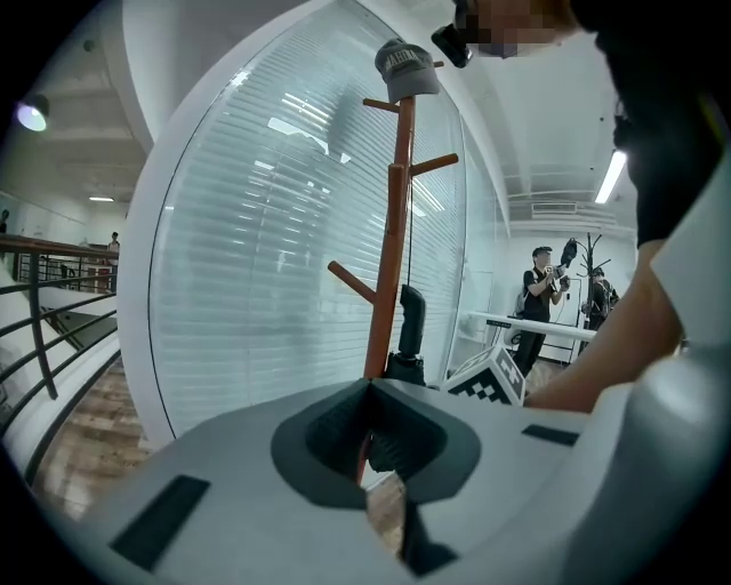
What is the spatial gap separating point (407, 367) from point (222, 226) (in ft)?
1.14

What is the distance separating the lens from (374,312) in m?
0.25

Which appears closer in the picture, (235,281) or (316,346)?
(235,281)

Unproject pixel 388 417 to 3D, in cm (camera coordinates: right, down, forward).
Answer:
(1.2, 6.7, 8.0)

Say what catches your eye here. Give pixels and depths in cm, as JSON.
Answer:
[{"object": "peg", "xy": [432, 165], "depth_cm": 23.4}]

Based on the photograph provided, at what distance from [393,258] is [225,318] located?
0.909 feet

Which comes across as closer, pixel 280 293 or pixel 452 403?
pixel 452 403

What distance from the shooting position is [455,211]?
0.77 m

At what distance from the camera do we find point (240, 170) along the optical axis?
0.21 meters

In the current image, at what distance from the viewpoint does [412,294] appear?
239mm

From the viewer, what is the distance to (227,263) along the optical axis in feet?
0.73

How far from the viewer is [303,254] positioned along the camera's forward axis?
31.0 centimetres

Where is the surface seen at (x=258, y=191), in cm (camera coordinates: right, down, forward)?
(-17.9, -17.0, 23.7)

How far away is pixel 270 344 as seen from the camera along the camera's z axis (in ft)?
0.93

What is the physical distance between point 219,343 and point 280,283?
142 millimetres

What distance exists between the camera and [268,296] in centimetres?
27.5

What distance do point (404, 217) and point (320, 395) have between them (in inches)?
9.67

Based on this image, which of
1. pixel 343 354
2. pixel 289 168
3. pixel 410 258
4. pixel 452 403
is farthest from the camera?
pixel 410 258
